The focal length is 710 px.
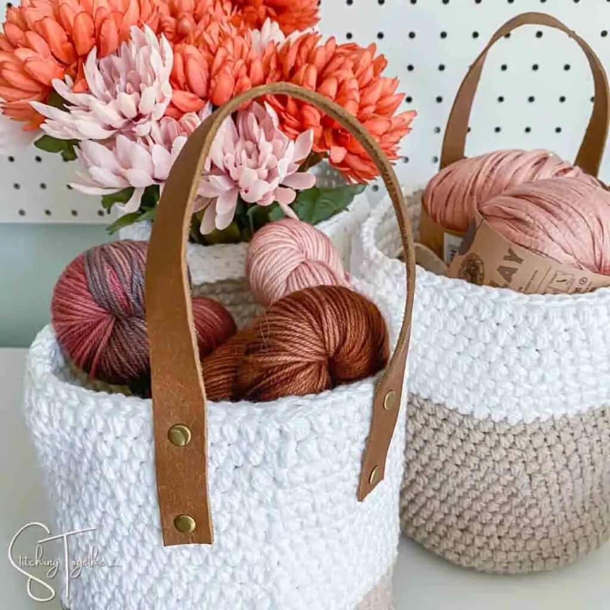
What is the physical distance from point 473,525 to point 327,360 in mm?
196

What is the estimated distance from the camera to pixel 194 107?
46 cm

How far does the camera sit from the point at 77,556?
0.39 meters

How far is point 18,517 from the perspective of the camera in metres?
0.55

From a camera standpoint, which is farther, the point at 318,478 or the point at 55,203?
the point at 55,203

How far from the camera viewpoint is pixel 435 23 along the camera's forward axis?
2.10 feet

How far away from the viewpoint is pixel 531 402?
45 cm

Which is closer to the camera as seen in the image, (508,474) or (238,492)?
(238,492)

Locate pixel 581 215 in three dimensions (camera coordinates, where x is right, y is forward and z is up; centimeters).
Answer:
(18, 45, 6)

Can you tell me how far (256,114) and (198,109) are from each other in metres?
0.04

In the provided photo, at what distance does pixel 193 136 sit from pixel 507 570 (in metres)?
0.37

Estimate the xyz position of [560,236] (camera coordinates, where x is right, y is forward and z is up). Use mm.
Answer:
(160, 444, 43)

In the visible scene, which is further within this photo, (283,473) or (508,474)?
(508,474)

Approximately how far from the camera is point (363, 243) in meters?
0.50

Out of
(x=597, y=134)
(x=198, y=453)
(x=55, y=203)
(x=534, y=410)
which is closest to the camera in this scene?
(x=198, y=453)

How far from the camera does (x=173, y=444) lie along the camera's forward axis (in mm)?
322

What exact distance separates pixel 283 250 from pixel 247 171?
0.18 ft

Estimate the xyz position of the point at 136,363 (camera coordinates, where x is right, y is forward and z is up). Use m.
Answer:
(-0.10, 0.41, -0.03)

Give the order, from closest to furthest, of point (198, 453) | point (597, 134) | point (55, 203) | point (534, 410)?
1. point (198, 453)
2. point (534, 410)
3. point (597, 134)
4. point (55, 203)

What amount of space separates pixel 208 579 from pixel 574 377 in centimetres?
25

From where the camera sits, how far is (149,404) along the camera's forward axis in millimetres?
332

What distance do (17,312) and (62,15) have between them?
0.49 m

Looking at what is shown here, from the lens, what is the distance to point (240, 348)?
15.5 inches
